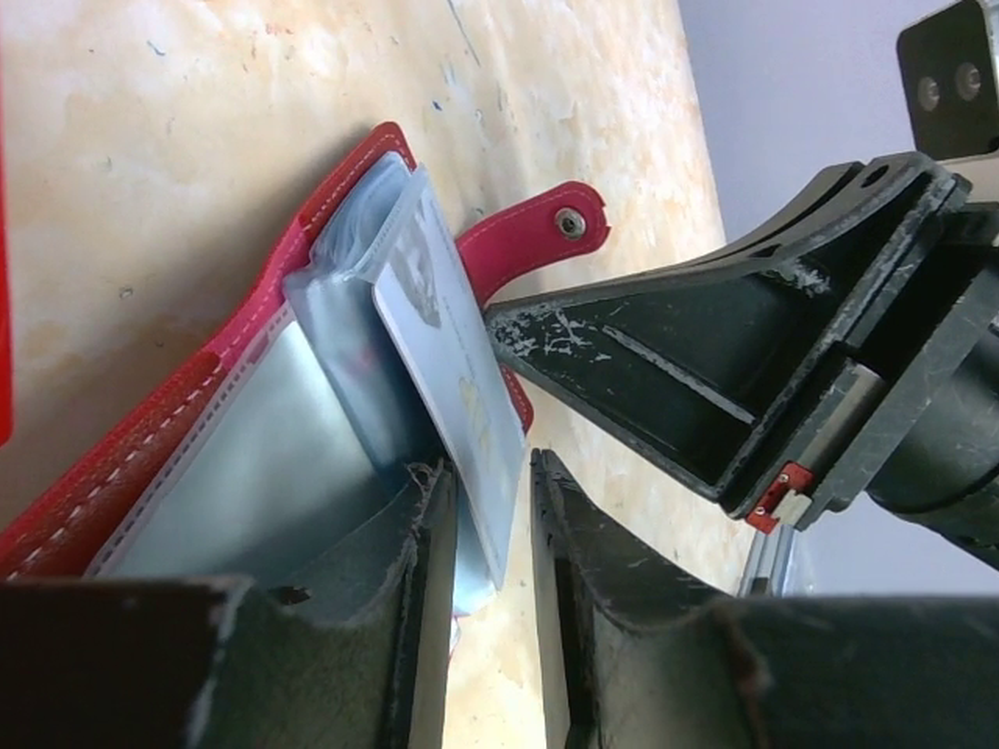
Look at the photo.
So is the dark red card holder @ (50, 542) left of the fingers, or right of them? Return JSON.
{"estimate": "left"}
